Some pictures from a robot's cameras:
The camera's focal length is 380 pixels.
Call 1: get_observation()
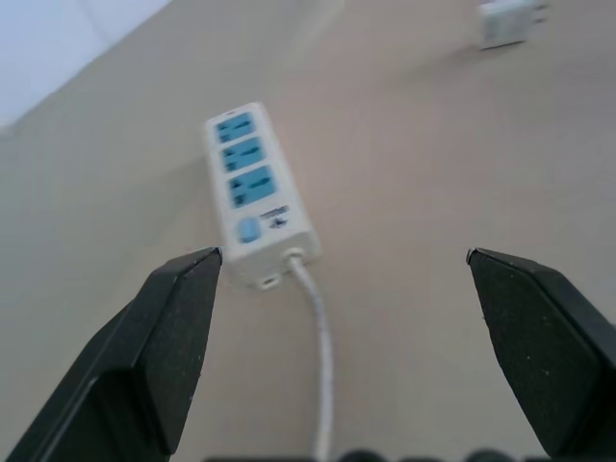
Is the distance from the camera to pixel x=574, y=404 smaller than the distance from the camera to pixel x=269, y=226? Yes.
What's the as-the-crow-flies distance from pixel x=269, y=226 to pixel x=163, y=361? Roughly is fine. Approx. 17 cm.
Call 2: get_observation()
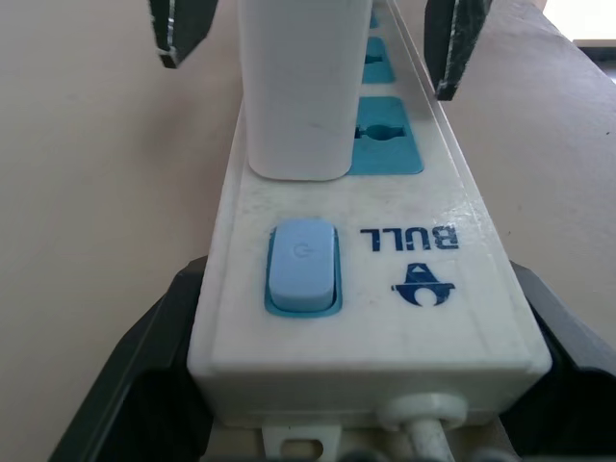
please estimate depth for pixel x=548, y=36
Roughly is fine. Approx. 22 cm.
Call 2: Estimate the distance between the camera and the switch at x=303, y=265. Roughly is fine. Approx. 7 cm.
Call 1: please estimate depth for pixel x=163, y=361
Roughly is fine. Approx. 6 cm.
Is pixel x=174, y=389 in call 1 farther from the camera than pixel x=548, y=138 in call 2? No.
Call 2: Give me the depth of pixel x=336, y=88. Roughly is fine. Approx. 7 cm.
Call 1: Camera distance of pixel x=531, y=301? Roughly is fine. Approx. 7 cm.
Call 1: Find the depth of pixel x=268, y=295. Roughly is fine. Approx. 26 cm.
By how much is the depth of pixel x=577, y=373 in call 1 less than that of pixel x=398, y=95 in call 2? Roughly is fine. 5 cm.
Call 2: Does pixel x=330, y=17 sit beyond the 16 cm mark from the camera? No.
